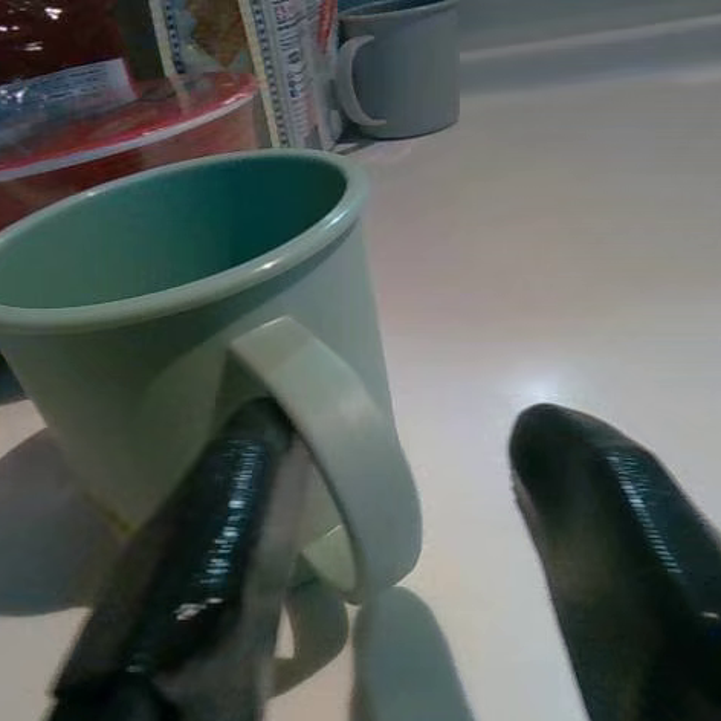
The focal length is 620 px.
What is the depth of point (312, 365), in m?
0.099
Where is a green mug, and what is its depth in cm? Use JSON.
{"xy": [184, 290], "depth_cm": 10.0}
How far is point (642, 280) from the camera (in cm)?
23.3
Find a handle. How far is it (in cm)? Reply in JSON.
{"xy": [342, 426], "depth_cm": 9.3}
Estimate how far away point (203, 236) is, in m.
0.172
